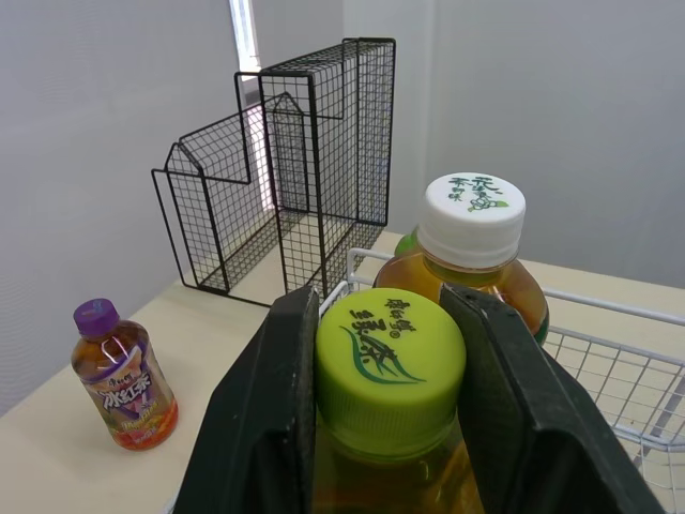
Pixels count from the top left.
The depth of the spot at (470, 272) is 105mm.
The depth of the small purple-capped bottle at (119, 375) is 339mm.
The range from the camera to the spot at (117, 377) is 338mm.
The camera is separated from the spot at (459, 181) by 111mm.
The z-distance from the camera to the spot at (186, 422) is 416mm.
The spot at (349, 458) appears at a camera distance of 83mm.
